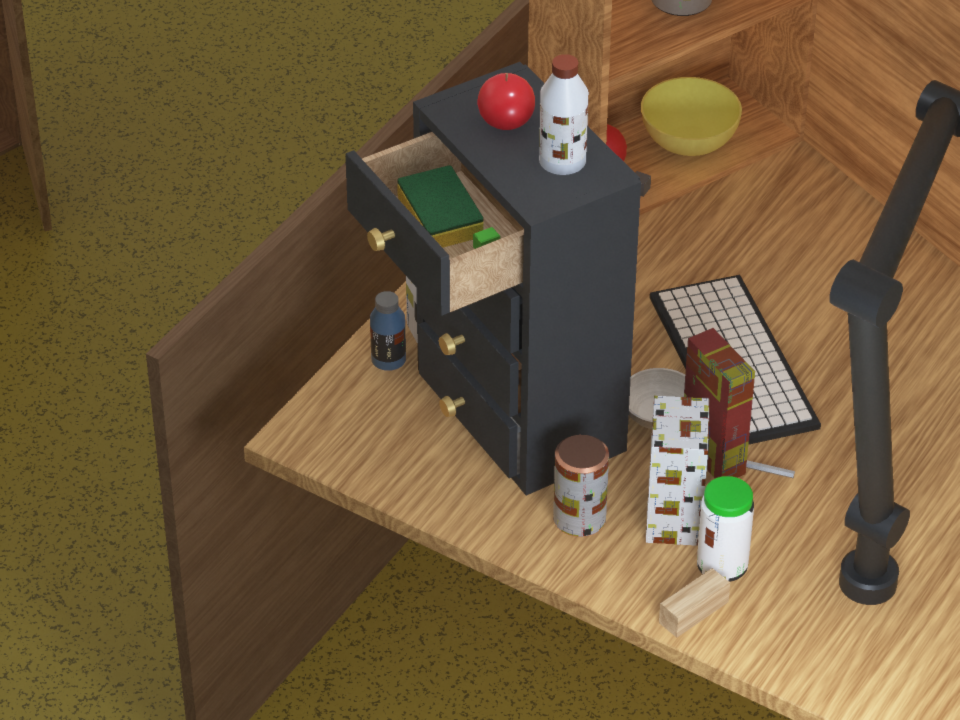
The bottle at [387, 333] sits 3.72 meters from the camera.
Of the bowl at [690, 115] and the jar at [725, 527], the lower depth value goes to the jar.
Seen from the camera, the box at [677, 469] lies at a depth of 3.45 meters.
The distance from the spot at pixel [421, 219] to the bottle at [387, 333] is 0.34 meters.
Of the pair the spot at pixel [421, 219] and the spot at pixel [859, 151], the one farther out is the spot at pixel [859, 151].
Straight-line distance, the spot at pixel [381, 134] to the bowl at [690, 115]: 0.47 meters.
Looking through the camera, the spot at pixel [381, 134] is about 3.96 meters away.
